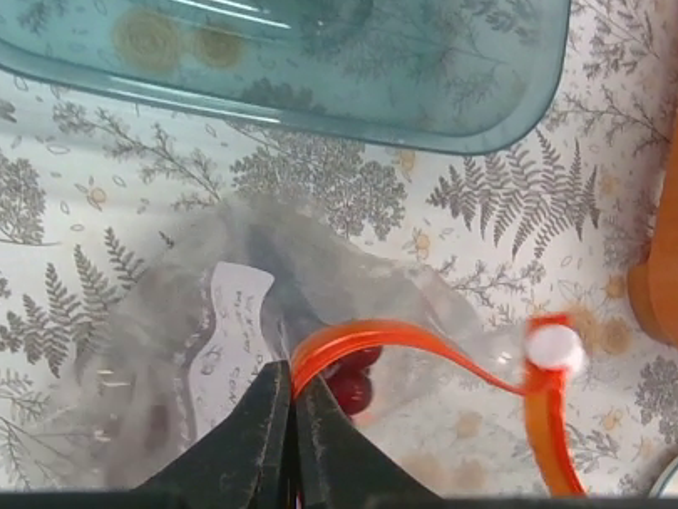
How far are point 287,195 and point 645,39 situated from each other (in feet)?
1.126

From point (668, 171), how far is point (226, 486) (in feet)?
1.736

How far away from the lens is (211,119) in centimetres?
39.2

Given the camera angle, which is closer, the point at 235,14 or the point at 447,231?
the point at 235,14

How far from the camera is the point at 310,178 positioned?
41.8 centimetres

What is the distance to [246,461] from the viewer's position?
8.7cm

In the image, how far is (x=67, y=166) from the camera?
0.354m

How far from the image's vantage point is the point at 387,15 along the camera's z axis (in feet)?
1.476

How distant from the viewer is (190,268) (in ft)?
1.237

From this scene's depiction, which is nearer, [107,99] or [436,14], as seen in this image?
[107,99]

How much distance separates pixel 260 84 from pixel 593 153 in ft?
0.895

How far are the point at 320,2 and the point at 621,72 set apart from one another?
26.3cm

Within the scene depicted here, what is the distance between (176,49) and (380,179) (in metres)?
0.151

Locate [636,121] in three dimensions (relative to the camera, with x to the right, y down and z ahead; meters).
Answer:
(0.238, -0.106, 0.548)

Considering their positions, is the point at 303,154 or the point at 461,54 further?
the point at 461,54

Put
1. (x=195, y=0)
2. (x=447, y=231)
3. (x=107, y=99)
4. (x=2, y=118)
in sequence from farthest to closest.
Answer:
(x=447, y=231) > (x=195, y=0) > (x=107, y=99) > (x=2, y=118)

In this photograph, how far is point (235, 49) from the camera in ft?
1.317

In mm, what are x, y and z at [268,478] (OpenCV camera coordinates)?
(-9, 29, 83)

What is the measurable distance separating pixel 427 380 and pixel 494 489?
10.0cm

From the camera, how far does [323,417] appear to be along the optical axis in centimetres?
10.7

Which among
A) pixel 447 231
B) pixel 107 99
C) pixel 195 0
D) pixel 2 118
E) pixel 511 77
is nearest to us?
pixel 2 118

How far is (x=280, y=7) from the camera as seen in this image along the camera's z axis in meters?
0.415

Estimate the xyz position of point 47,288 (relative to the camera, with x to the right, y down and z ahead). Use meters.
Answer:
(-0.158, 0.018, 0.345)
